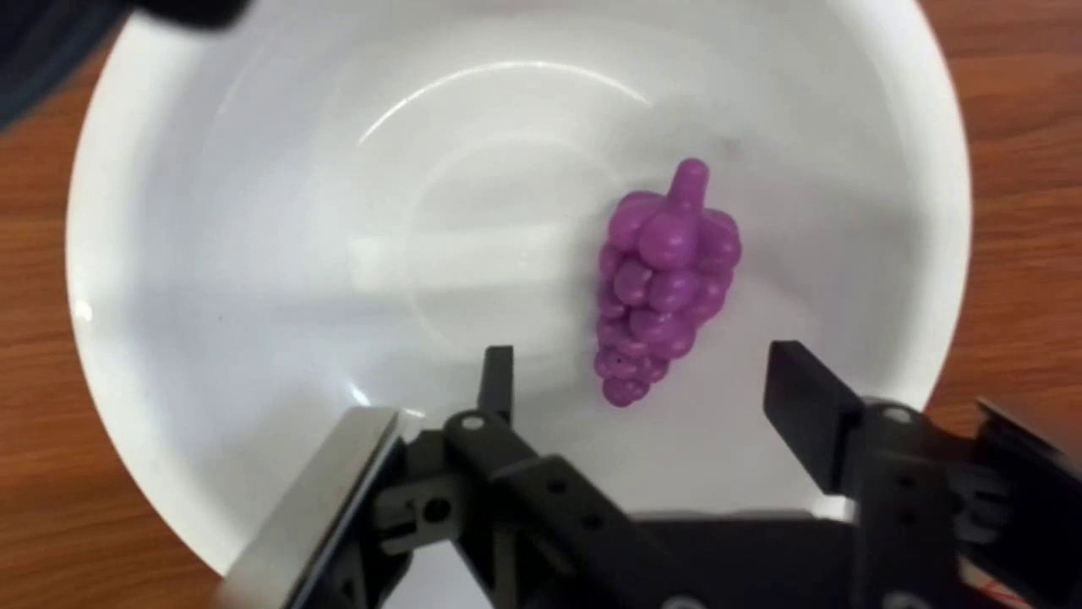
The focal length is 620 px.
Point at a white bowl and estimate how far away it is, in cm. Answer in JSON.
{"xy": [358, 163], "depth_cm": 19.6}
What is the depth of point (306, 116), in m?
0.171
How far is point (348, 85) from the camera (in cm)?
17.2
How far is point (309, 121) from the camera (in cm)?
17.3
